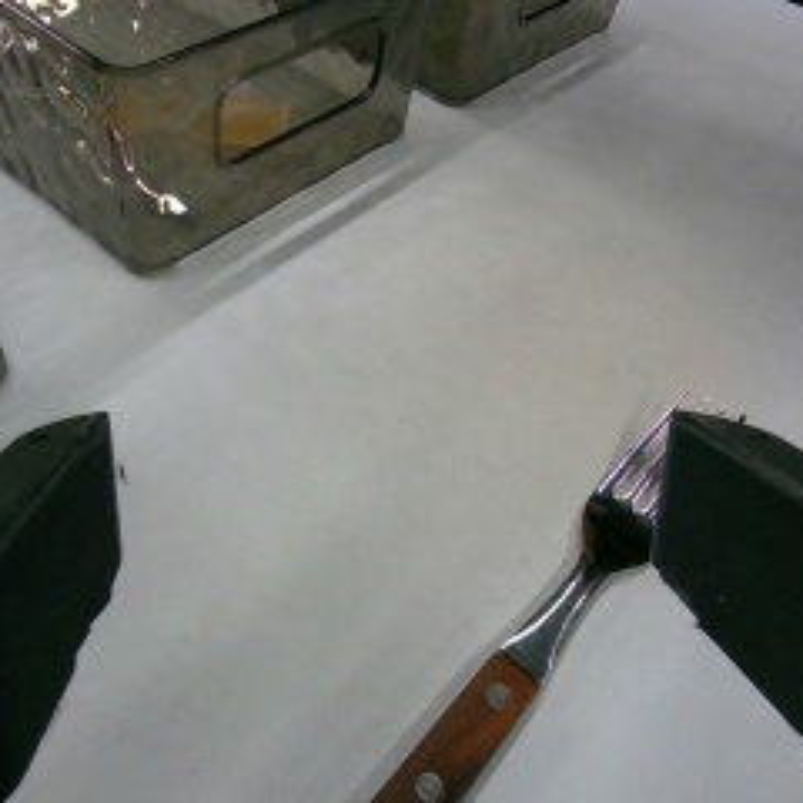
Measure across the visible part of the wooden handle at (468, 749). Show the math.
Actual span ≈ 1.4 cm
Edges: (435, 723), (487, 765)
Apparent span = √((487 - 435)² + (765 - 723)²) = 67 px
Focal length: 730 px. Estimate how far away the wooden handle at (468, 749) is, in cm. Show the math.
Depth = focal length × actual span / apparent span = 730 × 1.4 / 67 = 15.3 cm
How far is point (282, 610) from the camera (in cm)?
18.7
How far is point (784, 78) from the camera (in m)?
0.40
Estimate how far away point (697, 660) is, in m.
0.19
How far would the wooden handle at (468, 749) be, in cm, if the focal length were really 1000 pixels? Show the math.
Depth = focal length × actual span / apparent span = 1000 × 1.4 / 67 = 20.9 cm
